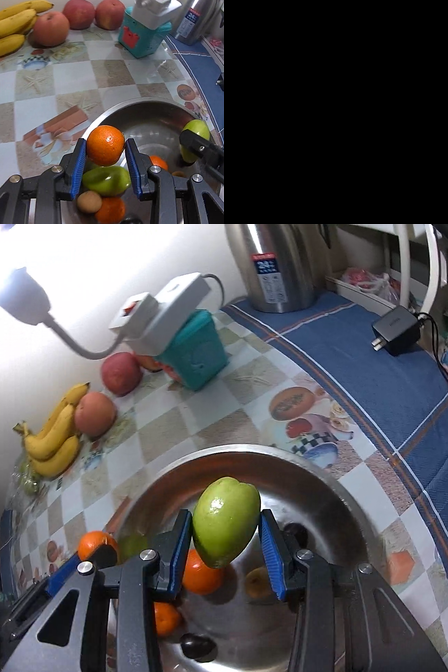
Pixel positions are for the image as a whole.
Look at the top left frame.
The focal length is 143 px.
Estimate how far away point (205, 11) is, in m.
0.267
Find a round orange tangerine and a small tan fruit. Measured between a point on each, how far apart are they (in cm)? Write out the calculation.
Round orange tangerine: pixel (106, 145), depth ~ 10.9 cm
Small tan fruit: pixel (89, 201), depth ~ 11.8 cm
Gap across the image ~ 6.6 cm
Depth gap = 11.8 - 10.9 = 0.9 cm
Total distance = sqrt(gap across the image**2 + depth gap**2) = sqrt(6.6**2 + 0.9**2) = 6.7 cm
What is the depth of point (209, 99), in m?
0.274
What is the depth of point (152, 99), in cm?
19.7
